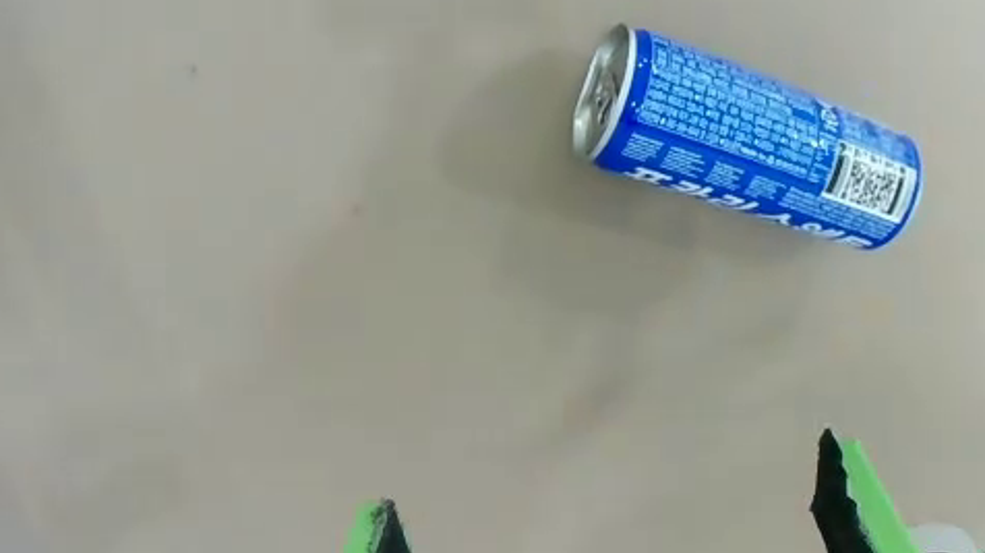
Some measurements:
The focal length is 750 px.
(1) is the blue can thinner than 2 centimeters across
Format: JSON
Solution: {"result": false}
